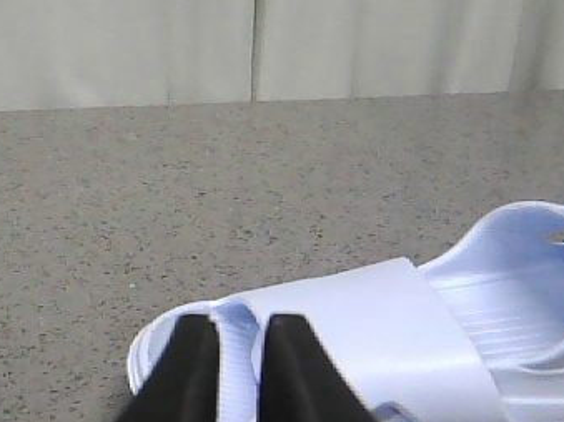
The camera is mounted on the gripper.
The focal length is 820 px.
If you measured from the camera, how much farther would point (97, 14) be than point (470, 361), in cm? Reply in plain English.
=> Around 30.2 centimeters deeper.
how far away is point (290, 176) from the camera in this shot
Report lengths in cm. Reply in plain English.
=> Point (290, 176) sits about 56.0 centimeters away.
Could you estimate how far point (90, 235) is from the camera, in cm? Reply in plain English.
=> That's 46.2 centimeters.
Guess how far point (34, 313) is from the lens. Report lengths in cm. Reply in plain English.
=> 39.4 centimeters.
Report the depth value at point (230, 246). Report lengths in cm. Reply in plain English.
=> Roughly 46.9 centimeters from the viewpoint.
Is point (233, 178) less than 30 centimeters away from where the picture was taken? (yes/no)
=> no
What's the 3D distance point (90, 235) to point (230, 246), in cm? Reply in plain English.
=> Around 7.9 centimeters, point to point.
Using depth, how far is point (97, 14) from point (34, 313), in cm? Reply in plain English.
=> Somewhere around 29.0 centimeters.
